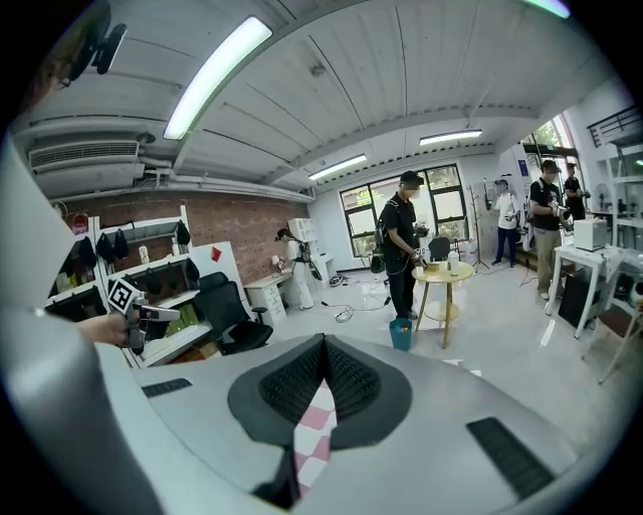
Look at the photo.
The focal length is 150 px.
Operator: How far is the surface at (378,127) from where the picture was taken?
Robot: approx. 2.24 m
Operator: In this image, which is closer: the surface at (349,281) or the surface at (257,157)?
Robot: the surface at (257,157)
Operator: How far is the surface at (378,127) located from the surface at (213,146)?
Robot: approx. 2.93 m
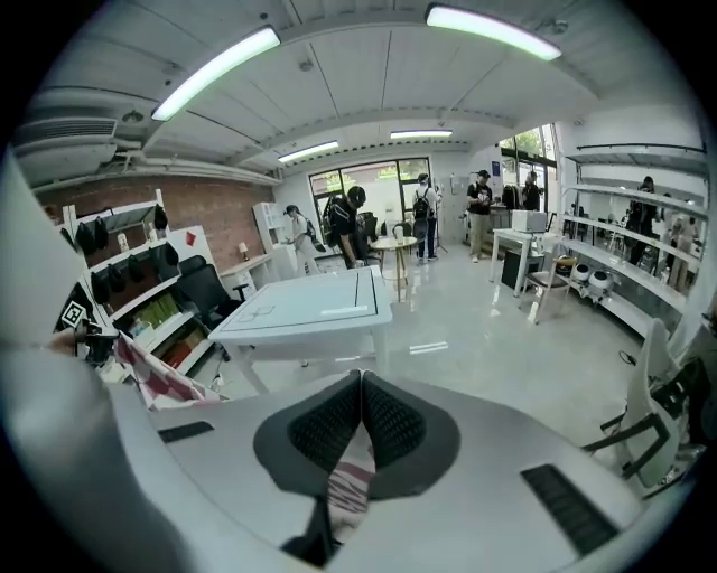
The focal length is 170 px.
Operator: How far is the surface at (211,327) from where the picture was taken?
Robot: approx. 1.64 m
Operator: In this image, which is closer: the surface at (270,171) or the surface at (282,142)?
Robot: the surface at (282,142)
Operator: How far is the surface at (308,348) located from the surface at (391,294)?
Robot: approx. 2.05 m
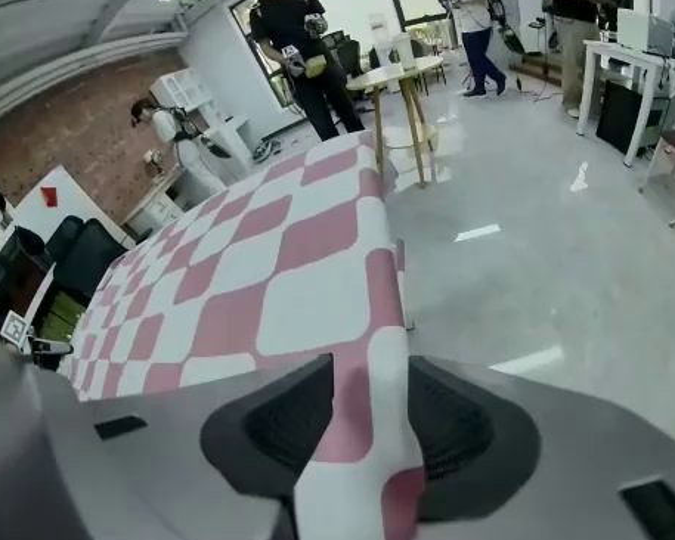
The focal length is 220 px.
Operator: How far is the surface at (476,127) from where the picture was taken?
Robot: approx. 1.82 m
Operator: In this image, which is closer: the surface at (491,362) or the surface at (251,194)?
Robot: the surface at (251,194)
Operator: How far is the surface at (216,135) located from the surface at (491,362)?
Robot: approx. 4.60 m
